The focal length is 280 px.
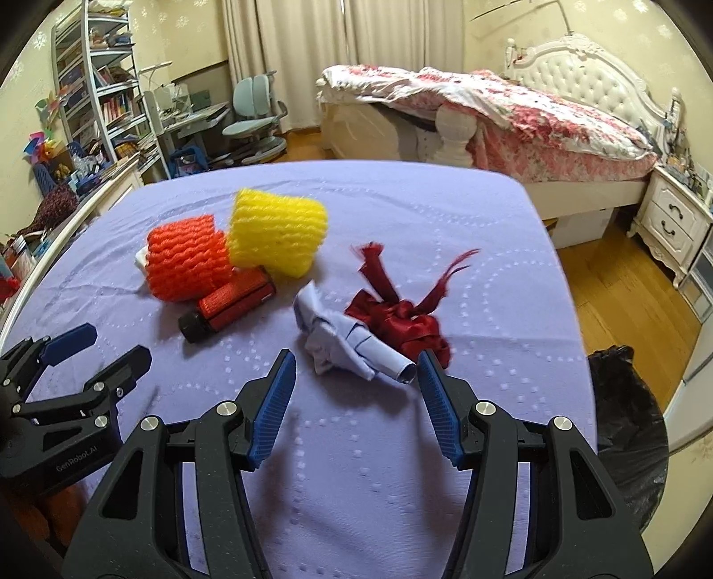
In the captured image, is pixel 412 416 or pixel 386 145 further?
pixel 386 145

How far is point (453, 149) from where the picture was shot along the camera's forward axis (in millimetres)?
537

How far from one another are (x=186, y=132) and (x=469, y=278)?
2.169m

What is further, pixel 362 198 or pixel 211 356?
pixel 362 198

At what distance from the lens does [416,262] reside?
195 millimetres

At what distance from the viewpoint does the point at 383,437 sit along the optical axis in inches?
4.54

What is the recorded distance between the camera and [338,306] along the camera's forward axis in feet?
0.571

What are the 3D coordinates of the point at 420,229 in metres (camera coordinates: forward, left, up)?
(0.222, -0.052, 0.049)

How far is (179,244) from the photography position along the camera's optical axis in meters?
0.157

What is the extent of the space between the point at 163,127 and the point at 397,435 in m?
2.277

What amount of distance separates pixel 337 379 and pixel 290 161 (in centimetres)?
222.7

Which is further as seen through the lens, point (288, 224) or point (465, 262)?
point (465, 262)

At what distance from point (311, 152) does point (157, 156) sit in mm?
1258

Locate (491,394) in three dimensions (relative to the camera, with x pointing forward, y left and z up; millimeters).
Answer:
(122, -69, -55)

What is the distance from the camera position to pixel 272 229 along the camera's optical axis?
157 millimetres

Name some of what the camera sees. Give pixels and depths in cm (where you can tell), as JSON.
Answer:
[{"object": "crumpled lilac paper", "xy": [352, 343], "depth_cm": 12.9}, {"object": "black bag", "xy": [628, 428]}, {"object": "dark red ribbon", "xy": [401, 321], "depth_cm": 13.9}]

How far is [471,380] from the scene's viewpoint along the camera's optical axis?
0.129 metres

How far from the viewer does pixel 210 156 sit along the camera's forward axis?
2.210m
